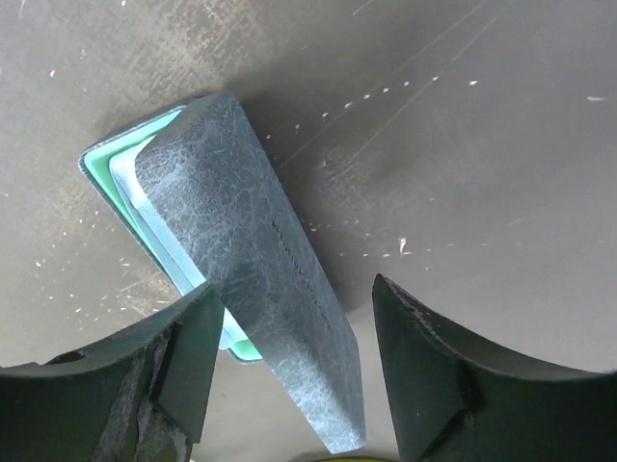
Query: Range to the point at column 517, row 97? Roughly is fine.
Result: 16 centimetres.
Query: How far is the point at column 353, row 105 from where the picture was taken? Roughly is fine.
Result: 17 centimetres.
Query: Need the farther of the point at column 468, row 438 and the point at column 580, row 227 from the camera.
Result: The point at column 580, row 227.
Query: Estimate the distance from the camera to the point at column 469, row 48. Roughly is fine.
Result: 15 centimetres.
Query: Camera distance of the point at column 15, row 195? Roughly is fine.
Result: 20 centimetres.
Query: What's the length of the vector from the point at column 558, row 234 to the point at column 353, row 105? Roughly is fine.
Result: 13 centimetres.
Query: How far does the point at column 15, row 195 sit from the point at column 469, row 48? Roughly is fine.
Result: 24 centimetres.
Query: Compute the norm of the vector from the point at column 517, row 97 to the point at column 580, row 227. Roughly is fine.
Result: 8 centimetres.
